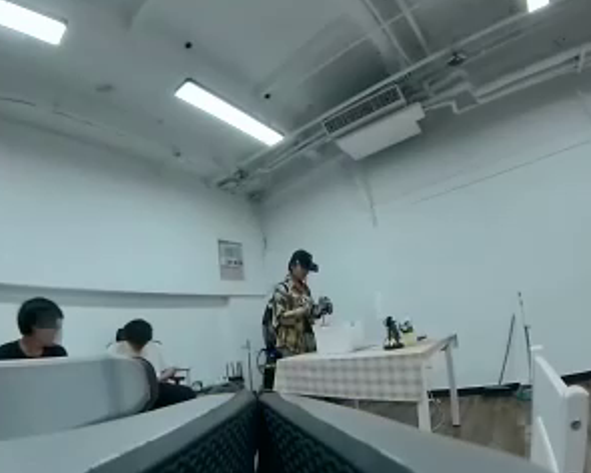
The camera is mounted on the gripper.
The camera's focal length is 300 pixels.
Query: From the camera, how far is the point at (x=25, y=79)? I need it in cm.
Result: 194.8 centimetres
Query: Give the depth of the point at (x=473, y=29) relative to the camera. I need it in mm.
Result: 2746 millimetres
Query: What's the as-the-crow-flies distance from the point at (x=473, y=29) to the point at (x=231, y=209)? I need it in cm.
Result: 382.4 centimetres
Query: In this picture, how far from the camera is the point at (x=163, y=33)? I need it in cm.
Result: 216.2 centimetres
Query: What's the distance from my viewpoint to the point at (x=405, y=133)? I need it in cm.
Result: 329.1 centimetres
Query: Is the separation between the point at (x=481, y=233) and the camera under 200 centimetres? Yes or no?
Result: no
